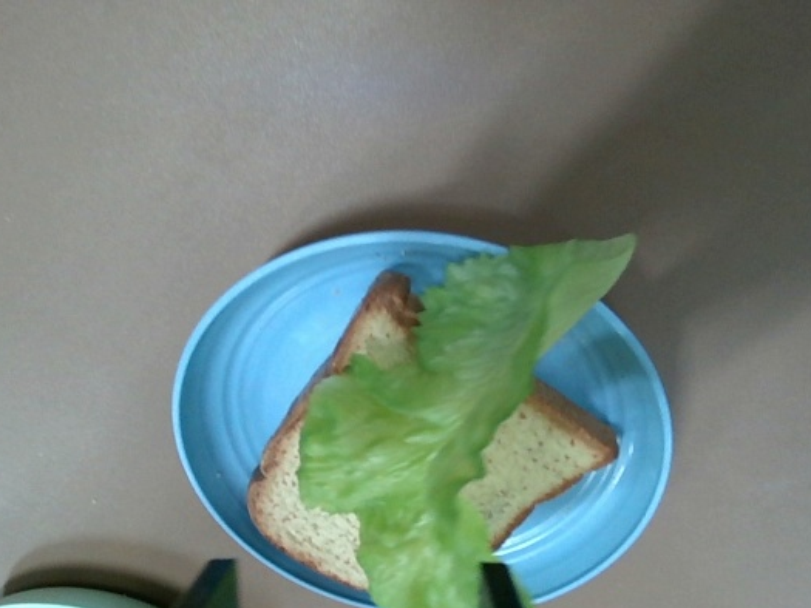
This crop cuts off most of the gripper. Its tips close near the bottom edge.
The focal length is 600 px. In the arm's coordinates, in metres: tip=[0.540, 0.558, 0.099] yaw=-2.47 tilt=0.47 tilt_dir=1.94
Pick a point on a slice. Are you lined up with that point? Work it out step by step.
Slice: at (550, 443)
Spot straight below the gripper: (383, 499)
Gap right in the image ≈ 0.056 m
Gap up in the image ≈ -0.006 m, after correcting for the viewing angle (in raw pixels, the point is above the landing spot)
Image right, in the arm's axes = (cos(yaw), sin(yaw)) = (cos(-2.47), sin(-2.47)) = (-0.783, -0.622)
Image up, in the arm's axes = (-sin(yaw), cos(yaw)) = (0.622, -0.783)
Move = gap right × image right + gap up × image up = 0.056 × (-0.783, -0.622) + (-0.006) × (0.622, -0.783) = (-0.048, -0.030) m
New position = tip + move = (0.540, 0.558) + (-0.048, -0.030) = (0.492, 0.528) m
Length of the move = √((-0.048)² + (-0.030)²) = 0.057 m
Lined up (within 0.02 m)? 0.057 ≥ 0.02, so no
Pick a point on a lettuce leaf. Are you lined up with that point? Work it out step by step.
Lettuce leaf: at (396, 435)
Spot straight below the gripper: (383, 499)
Gap right in the image ≈ 0.003 m
Gap up in the image ≈ 0.021 m
Image right, in the arm's axes = (cos(yaw), sin(yaw)) = (cos(-2.47), sin(-2.47)) = (-0.783, -0.622)
Image up, in the arm's axes = (-sin(yaw), cos(yaw)) = (0.622, -0.783)
Move = gap right × image right + gap up × image up = 0.003 × (-0.783, -0.622) + 0.021 × (0.622, -0.783) = (0.011, -0.018) m
New position = tip + move = (0.540, 0.558) + (0.011, -0.018) = (0.551, 0.540) m
Length of the move = √(0.011² + (-0.018)²) = 0.021 m
Lined up (within 0.02 m)? 0.021 ≥ 0.02, so no
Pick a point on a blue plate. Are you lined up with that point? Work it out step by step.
Blue plate: at (263, 340)
Spot straight below the gripper: (383, 499)
Gap right in the image ≈ -0.058 m
Gap up in the image ≈ 0.022 m
Image right, in the arm's axes = (cos(yaw), sin(yaw)) = (cos(-2.47), sin(-2.47)) = (-0.783, -0.622)
Image up, in the arm's axes = (-sin(yaw), cos(yaw)) = (0.622, -0.783)
Move = gap right × image right + gap up × image up = -0.058 × (-0.783, -0.622) + 0.022 × (0.622, -0.783) = (0.059, 0.019) m
New position = tip + move = (0.540, 0.558) + (0.059, 0.019) = (0.599, 0.577) m
Length of the move = √(0.059² + 0.019²) = 0.062 m
Lined up (within 0.02 m)? 0.062 ≥ 0.02, so no
